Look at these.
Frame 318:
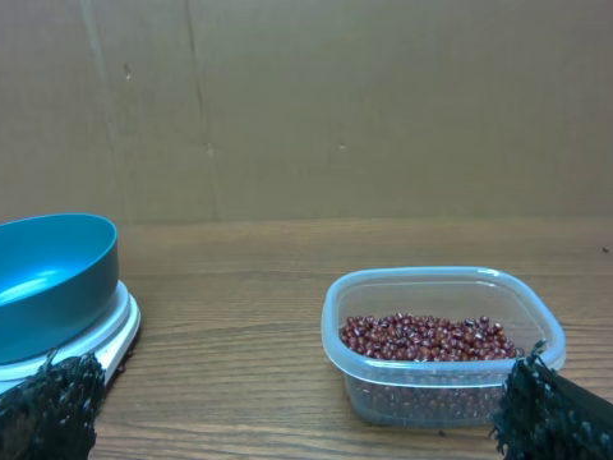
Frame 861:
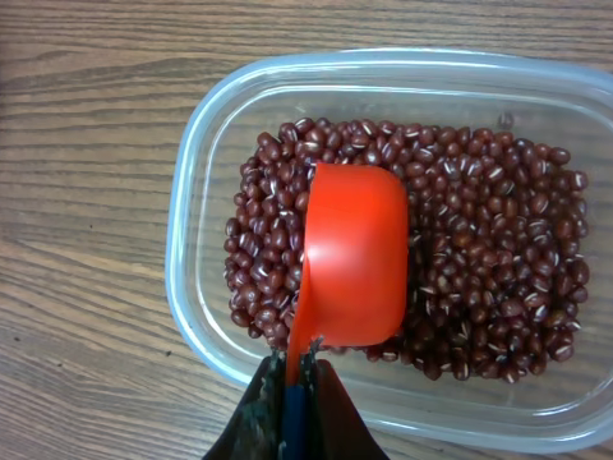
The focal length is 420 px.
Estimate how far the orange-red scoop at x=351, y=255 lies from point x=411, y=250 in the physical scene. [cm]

I get 4.6 centimeters.

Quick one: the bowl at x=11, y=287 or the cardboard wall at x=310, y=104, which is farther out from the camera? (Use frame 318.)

It's the cardboard wall.

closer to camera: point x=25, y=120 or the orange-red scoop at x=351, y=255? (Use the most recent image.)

I'd say the orange-red scoop at x=351, y=255.

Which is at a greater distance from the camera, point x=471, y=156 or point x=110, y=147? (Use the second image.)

Point x=110, y=147 is more distant.

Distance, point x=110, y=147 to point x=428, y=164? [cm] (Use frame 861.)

About 18.2 centimeters, straight-line.

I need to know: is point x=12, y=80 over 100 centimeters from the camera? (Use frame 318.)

no

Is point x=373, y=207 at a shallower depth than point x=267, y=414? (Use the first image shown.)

no

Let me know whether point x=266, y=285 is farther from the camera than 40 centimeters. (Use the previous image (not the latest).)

yes

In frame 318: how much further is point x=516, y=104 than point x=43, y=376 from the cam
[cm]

Point x=516, y=104 is 47.1 centimeters farther back.

